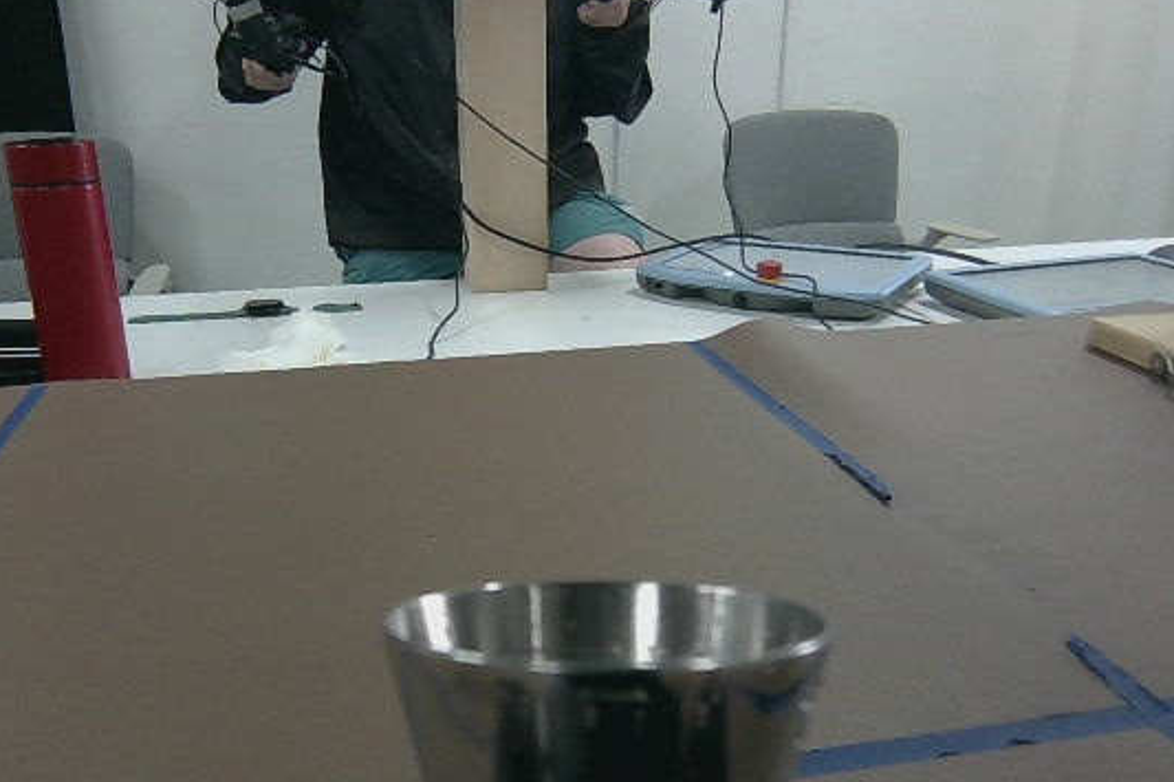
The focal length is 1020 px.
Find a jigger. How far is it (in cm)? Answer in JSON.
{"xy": [631, 761], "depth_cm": 17.5}
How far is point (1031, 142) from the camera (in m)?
2.771
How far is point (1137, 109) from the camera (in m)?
2.510
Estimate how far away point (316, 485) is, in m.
0.469
